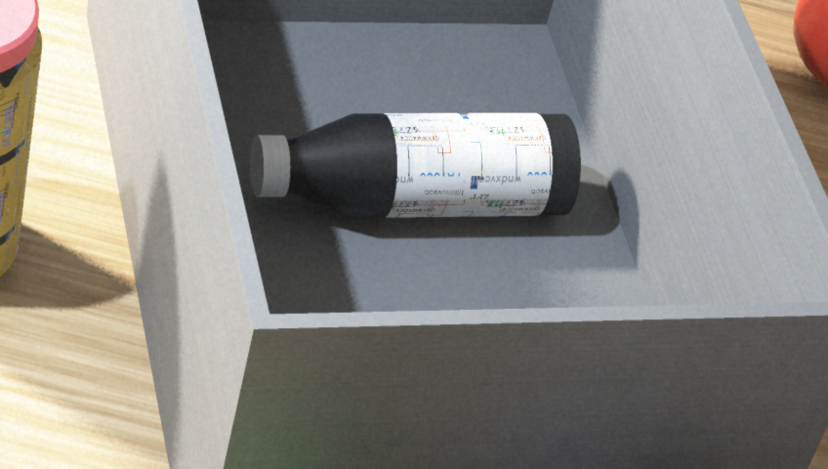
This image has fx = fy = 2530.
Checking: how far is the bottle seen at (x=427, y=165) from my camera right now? about 122.4 centimeters
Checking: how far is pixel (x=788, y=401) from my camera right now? about 105.6 centimeters
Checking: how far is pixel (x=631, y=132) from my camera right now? about 126.9 centimeters
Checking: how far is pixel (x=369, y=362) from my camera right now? about 98.2 centimeters
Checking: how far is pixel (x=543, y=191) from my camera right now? about 124.5 centimeters
